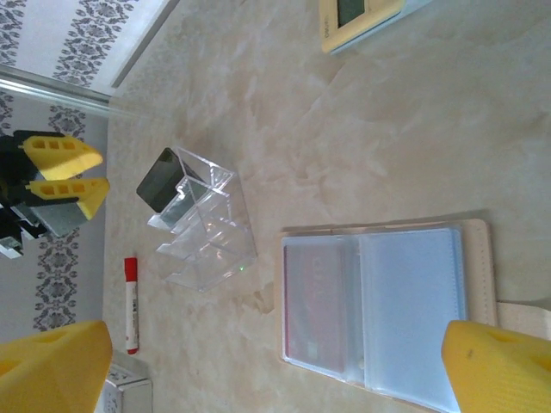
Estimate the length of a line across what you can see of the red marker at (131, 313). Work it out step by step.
Real size ~ 14.5 cm
Opposite edges: (130, 257), (132, 354)
Apparent size = sqrt((132 - 130)**2 + (354 - 257)**2) = 97 px
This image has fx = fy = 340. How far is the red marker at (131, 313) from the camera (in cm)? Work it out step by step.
Depth = focal length * real size / apparent size = 340 * 14.5 / 97 = 50.8 cm
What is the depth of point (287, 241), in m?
0.270
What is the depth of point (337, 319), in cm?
22.9
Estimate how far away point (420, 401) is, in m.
0.183
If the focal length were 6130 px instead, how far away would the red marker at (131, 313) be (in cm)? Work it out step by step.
Depth = focal length * real size / apparent size = 6130 * 14.5 / 97 = 916.3 cm
